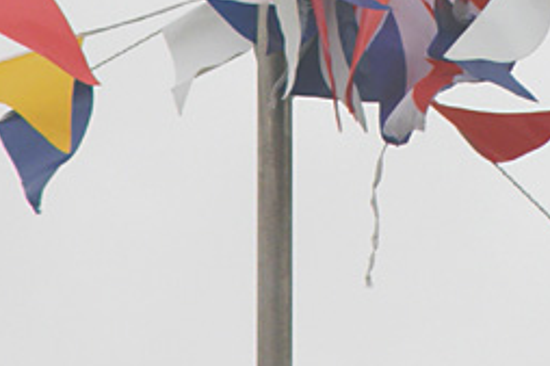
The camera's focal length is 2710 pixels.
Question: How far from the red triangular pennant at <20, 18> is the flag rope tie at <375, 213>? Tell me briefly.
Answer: Looks like 0.79 meters.

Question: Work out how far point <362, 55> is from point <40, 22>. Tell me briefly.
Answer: Just about 0.62 meters.

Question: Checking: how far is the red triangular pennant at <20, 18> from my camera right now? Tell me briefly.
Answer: The red triangular pennant at <20, 18> sits about 4.36 meters away.

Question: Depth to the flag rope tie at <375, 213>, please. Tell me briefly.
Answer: The camera is 4.77 meters from the flag rope tie at <375, 213>.

